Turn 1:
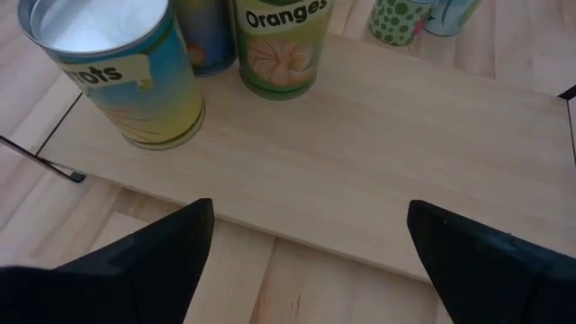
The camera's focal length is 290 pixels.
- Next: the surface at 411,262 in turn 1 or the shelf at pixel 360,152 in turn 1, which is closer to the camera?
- the surface at 411,262 in turn 1
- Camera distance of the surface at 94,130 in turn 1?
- 21.9 cm
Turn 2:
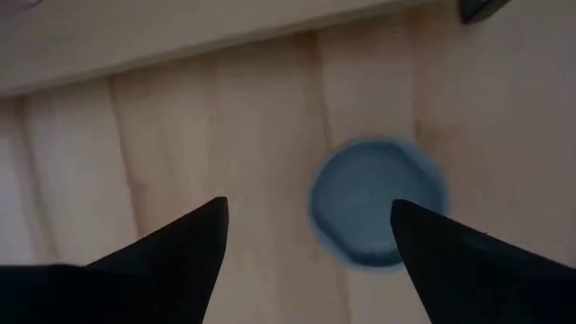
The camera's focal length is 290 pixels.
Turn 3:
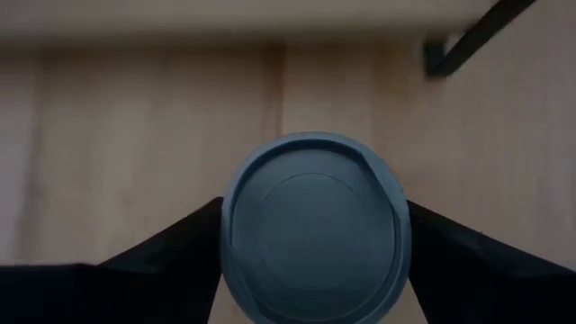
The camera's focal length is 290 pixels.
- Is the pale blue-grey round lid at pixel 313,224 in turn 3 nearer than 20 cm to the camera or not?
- yes
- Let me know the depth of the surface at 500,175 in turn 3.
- 14.9 cm
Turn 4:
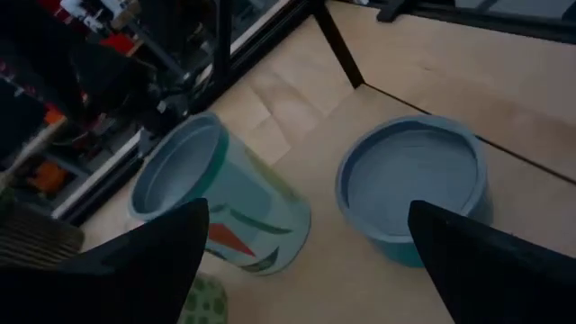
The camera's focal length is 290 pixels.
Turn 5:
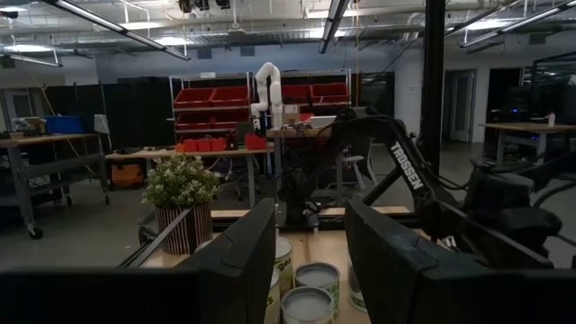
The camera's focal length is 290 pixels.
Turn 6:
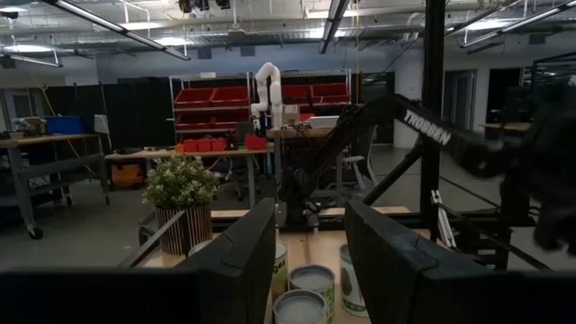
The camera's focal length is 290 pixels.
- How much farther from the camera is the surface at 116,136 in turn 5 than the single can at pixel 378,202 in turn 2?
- 408.5 cm
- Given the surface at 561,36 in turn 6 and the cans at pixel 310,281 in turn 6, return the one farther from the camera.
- the surface at 561,36 in turn 6
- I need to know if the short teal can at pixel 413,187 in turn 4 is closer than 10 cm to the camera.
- no
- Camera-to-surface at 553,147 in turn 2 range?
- 15.6 cm
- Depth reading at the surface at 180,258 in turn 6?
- 68.2 cm
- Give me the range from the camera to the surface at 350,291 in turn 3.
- 8.8 cm
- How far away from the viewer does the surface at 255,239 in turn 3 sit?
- 9.3 cm
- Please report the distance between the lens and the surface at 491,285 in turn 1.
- 6.9 cm
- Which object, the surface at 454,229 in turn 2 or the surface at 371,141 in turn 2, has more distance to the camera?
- the surface at 371,141 in turn 2
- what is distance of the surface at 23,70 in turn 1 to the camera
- 27.6 cm
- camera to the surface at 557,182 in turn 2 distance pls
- 15.7 cm
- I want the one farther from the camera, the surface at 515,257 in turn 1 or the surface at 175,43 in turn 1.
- the surface at 175,43 in turn 1
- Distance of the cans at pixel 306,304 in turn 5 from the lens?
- 36.6 cm
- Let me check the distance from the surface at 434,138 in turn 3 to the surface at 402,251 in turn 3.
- 8.7 cm
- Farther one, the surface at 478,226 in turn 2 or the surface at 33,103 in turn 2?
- the surface at 33,103 in turn 2
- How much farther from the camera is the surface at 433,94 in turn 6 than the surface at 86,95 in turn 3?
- 54.7 cm
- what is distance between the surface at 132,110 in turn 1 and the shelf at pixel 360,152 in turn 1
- 16.4 cm
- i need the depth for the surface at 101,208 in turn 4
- 54.3 cm
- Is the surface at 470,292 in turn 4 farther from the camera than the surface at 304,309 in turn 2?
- no
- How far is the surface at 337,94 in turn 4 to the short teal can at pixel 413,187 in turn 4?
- 21.8 cm
